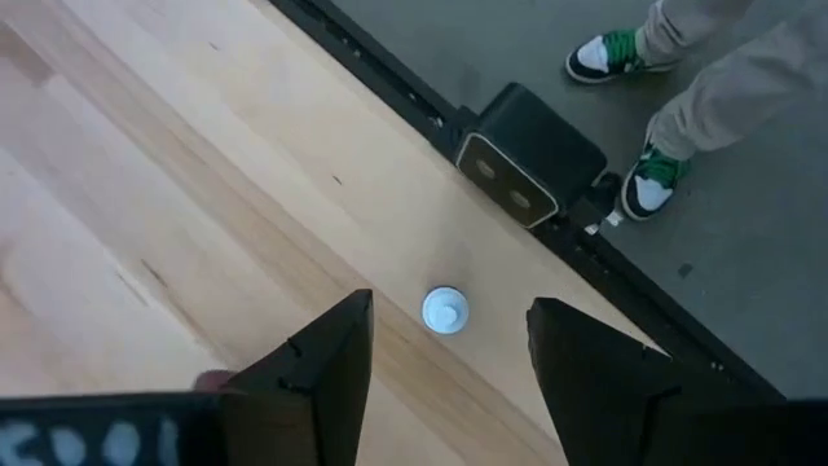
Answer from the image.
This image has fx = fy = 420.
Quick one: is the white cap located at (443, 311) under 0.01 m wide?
Nope.
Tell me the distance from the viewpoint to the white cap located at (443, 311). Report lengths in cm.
Around 19.0 cm.
